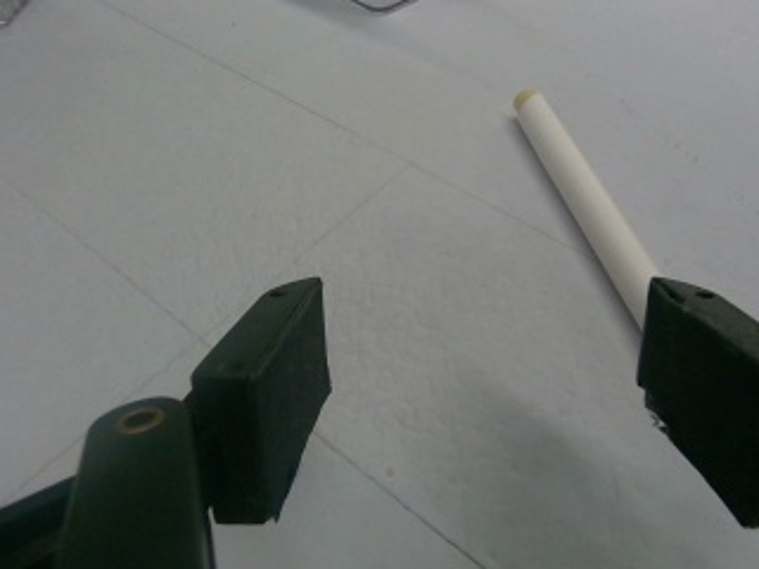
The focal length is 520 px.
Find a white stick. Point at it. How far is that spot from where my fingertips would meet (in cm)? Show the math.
Where the fingertips would meet: at (478, 313), depth: about 11.2 cm
White stick: at (629, 266), depth: about 15.1 cm
Ahead = object depth - fingertip depth = 15.1 - 11.2 = 3.9 cm
Right of the fingertips: about 4.7 cm
Down from the fingertips: about -1.2 cm
Total distance = sqrt(ahead^2 + right^2 + down^2) = sqrt(3.9^2 + 4.7^2 + (-1.2)^2) = 6.2 cm
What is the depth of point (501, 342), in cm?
14.3
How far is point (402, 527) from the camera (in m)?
0.11
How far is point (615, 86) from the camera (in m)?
0.22
